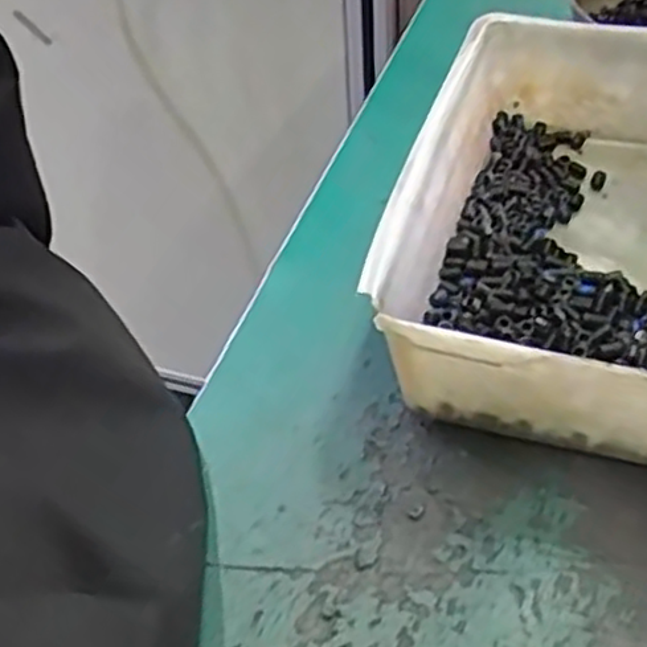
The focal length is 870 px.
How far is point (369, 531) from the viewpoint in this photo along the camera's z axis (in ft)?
0.867

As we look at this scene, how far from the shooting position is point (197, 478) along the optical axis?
27.5 cm

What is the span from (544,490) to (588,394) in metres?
0.038

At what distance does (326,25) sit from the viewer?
2.432ft

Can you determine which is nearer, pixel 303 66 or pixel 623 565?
pixel 623 565

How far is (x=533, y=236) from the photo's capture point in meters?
0.339

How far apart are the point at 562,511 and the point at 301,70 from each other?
0.593m

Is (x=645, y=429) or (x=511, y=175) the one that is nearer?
(x=645, y=429)

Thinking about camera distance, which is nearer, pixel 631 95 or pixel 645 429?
pixel 645 429

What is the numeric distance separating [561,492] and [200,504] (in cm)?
11.2

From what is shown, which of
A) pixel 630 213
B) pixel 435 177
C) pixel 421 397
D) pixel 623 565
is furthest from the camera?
pixel 630 213

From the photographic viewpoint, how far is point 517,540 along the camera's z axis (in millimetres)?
256

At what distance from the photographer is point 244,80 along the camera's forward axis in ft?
2.573

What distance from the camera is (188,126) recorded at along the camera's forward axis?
2.599ft

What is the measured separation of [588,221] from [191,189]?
0.544 metres

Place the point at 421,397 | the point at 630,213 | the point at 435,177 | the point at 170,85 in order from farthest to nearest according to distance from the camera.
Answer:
the point at 170,85 > the point at 630,213 > the point at 435,177 > the point at 421,397

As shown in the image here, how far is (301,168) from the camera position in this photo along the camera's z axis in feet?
2.710

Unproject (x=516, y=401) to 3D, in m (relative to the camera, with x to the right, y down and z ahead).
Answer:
(0.059, 0.024, 0.263)

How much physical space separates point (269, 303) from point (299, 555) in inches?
4.48

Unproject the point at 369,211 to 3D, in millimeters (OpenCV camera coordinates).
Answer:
(21, -49, 381)

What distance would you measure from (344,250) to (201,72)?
46.3 cm

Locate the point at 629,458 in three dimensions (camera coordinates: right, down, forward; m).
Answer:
(0.096, 0.042, 0.266)

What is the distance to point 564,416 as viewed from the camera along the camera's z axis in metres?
0.260
